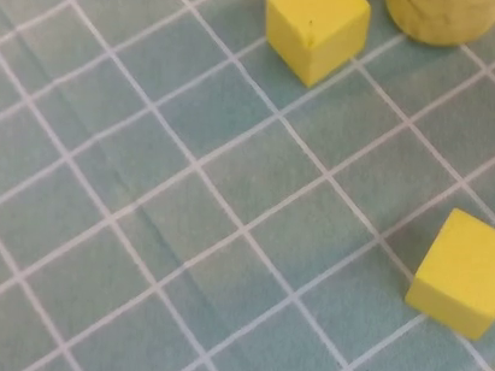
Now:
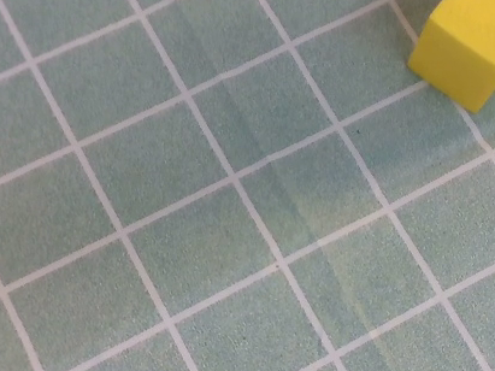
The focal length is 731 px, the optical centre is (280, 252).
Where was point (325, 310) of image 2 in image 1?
out of view
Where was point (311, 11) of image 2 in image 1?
[310, 260]
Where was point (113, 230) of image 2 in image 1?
out of view
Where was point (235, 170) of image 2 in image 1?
out of view
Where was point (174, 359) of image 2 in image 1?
out of view
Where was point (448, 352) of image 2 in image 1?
out of view
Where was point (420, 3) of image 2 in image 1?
[409, 239]
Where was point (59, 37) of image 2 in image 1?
[86, 318]
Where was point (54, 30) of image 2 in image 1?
[81, 312]
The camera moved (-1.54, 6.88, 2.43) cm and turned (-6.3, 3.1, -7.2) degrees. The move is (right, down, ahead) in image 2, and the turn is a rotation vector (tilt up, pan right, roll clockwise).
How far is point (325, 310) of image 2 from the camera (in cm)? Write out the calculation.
Same point in image 1: out of view, so can't triangulate
Depth ≈ 27.5 cm
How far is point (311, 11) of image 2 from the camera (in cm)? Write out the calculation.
Same point in image 1: (310, 260)
Lens distortion: small
Corrected for the turn = (310, 260) rotated by (6.3, -3.1, 7.2) degrees = (274, 181)
Disparity in y = 181 - 11 = 170 px
Pixels from centre = 181 - 252 = -71 px
Depth = (focal length * move down - pixels from centre * move ahead) / disparity = (731 * 6.88 - (-71) * 2.43) / 170 = (5029.28 - (-172.53)) / 170 = 5201.81 / 170 = 30.6 cm
